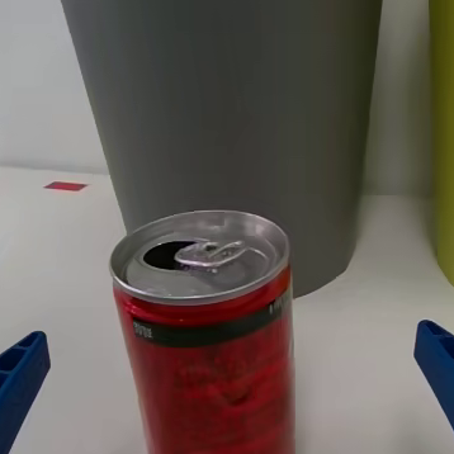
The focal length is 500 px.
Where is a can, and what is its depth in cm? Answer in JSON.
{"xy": [211, 381], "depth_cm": 13.3}
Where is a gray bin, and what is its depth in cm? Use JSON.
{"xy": [216, 43], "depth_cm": 22.5}
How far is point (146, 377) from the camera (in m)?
0.139
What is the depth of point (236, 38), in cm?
22.4
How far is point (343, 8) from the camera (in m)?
0.235
